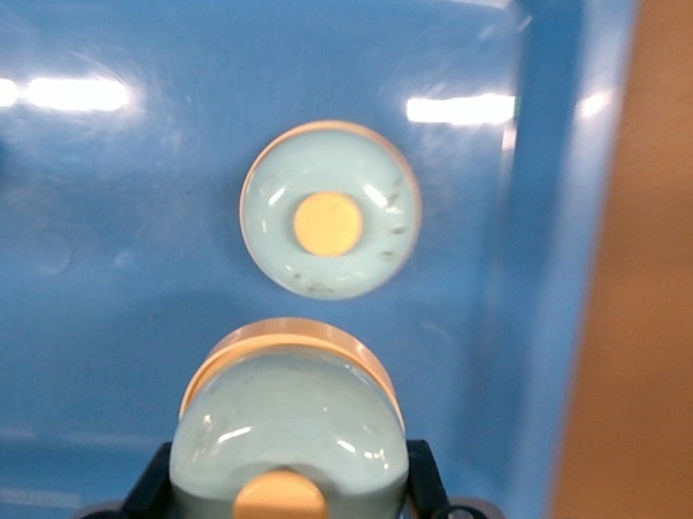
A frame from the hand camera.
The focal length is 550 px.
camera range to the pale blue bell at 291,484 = 5 in
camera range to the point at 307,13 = 8 in
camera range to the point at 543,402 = 8 in
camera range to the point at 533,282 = 8 in
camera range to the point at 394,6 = 8 in
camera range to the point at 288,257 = 7 in
